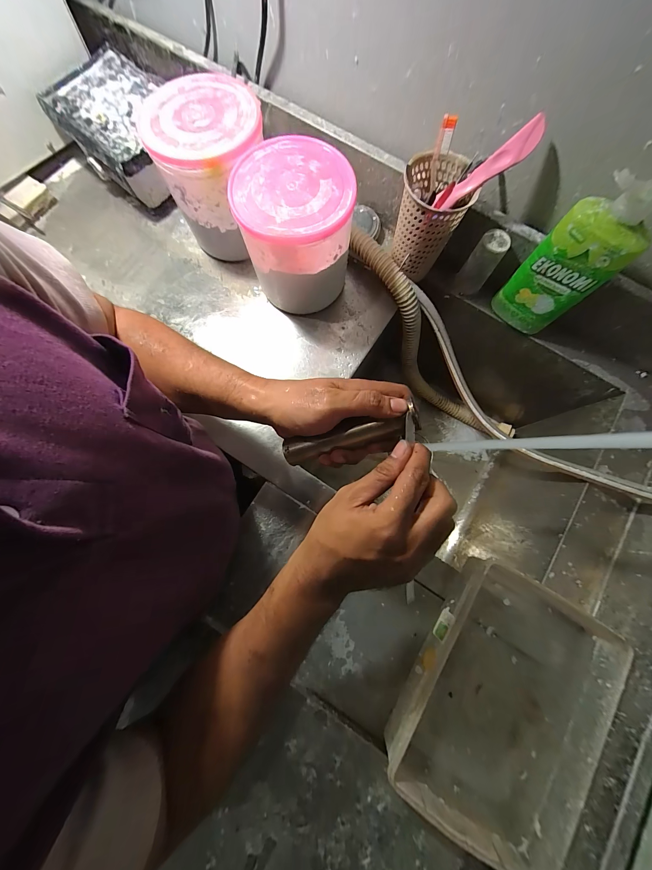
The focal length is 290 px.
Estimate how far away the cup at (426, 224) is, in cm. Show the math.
Opposite edges: (467, 158), (397, 266)
Physical size ≈ 20.0 cm
Apparent size = √((467 − 397)² + (266 − 158)²) = 129 px
Distance = focal length × physical size ÷ apparent size = 290 × 20.0 ÷ 129 = 45.0 cm
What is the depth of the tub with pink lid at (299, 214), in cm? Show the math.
Opposite edges: (291, 135), (291, 314)
Physical size ≈ 26.9 cm
Apparent size = 314 − 135 = 179 px
Distance = focal length × physical size ÷ apparent size = 290 × 26.9 ÷ 179 = 43.6 cm
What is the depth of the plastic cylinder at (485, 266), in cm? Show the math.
Opposite edges: (503, 230), (457, 295)
Physical size ≈ 12.8 cm
Apparent size = √((503 − 457)² + (295 − 230)²) = 80 px
Distance = focal length × physical size ÷ apparent size = 290 × 12.8 ÷ 80 = 46.4 cm
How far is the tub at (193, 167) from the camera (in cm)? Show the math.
Opposite edges: (153, 92), (247, 259)
Physical size ≈ 30.2 cm
Apparent size = √((247 − 153)² + (259 − 92)²) = 192 px
Distance = focal length × physical size ÷ apparent size = 290 × 30.2 ÷ 192 = 45.6 cm
